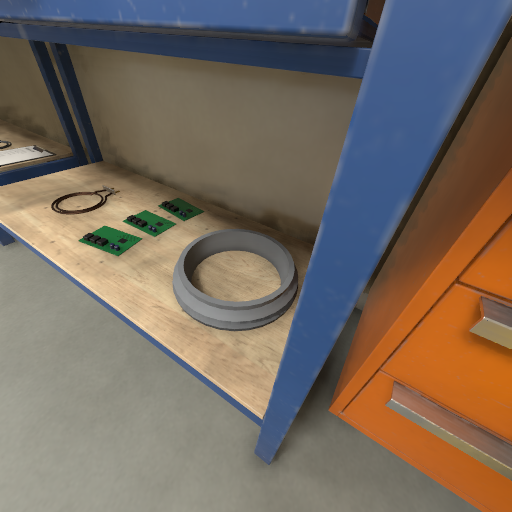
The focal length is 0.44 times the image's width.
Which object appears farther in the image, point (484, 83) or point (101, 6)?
point (484, 83)

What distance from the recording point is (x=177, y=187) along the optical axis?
1.152m

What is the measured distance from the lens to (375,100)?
0.114 metres

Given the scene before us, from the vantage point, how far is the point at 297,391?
30.1cm

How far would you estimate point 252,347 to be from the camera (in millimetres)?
519

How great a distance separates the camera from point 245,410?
47.7 cm

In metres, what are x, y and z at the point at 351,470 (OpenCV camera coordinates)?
(0.225, 0.505, 0.563)

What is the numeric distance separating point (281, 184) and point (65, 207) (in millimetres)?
802

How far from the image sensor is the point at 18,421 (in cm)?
58.6

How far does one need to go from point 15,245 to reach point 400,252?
4.925 ft

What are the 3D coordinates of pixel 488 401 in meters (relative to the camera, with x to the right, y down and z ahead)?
(0.304, 0.190, 0.313)

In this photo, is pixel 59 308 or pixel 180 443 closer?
pixel 180 443

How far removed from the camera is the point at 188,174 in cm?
106.7

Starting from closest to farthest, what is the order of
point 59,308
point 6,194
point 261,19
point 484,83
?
point 261,19 → point 484,83 → point 59,308 → point 6,194

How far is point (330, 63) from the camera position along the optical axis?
12.5 cm

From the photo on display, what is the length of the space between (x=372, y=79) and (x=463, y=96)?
0.037m

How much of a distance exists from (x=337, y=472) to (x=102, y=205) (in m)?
1.103

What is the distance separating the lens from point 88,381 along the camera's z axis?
0.667 m

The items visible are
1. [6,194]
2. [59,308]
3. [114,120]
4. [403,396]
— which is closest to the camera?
[403,396]

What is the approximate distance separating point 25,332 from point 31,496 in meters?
0.458

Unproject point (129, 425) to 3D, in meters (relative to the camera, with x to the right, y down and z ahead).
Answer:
(-0.315, 0.423, 0.597)

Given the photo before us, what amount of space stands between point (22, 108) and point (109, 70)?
1114mm

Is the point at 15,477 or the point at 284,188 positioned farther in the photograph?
the point at 284,188
